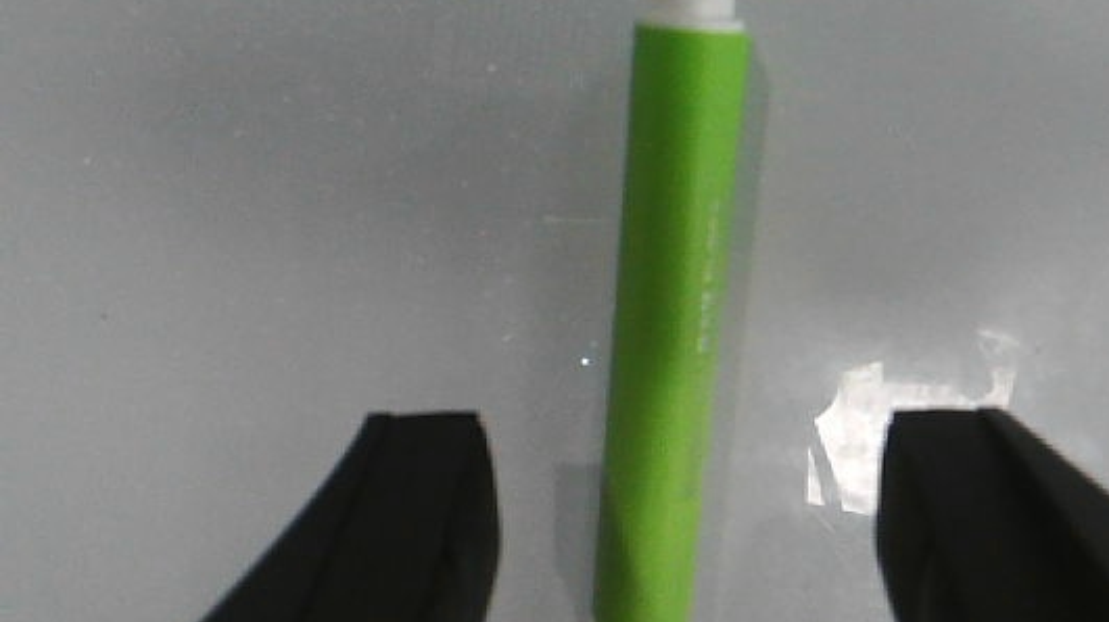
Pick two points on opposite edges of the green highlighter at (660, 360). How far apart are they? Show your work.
Actual size ~ 1.5 cm
Opposite edges: (613, 357), (715, 365)
Size in the image = sqrt((715 - 613)**2 + (365 - 357)**2) = 102 px
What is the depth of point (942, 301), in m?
0.15
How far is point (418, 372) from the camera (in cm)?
16.2
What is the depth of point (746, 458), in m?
0.16
